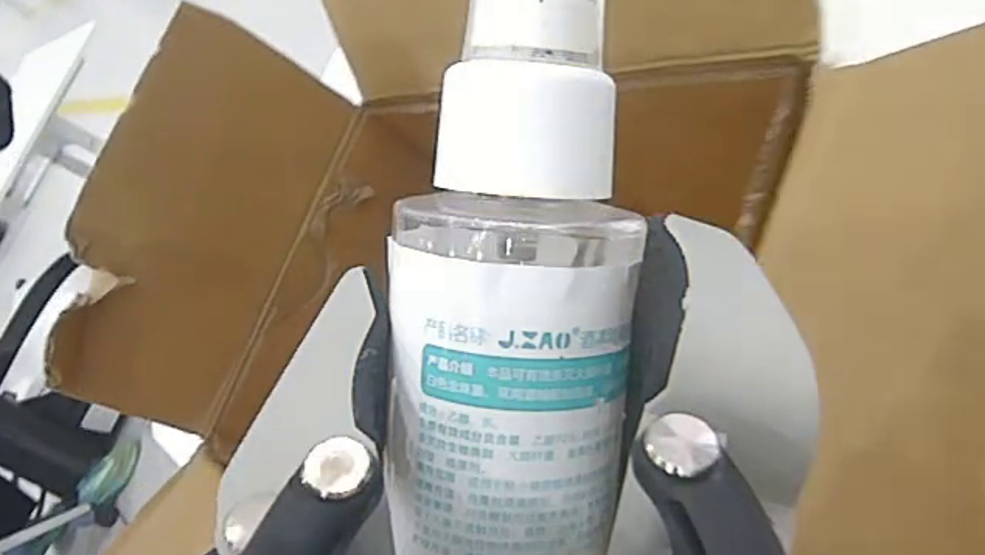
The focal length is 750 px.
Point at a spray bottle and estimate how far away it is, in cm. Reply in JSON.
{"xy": [513, 266], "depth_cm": 10.0}
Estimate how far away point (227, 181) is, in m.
0.43
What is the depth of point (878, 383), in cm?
17.8
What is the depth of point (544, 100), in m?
0.10
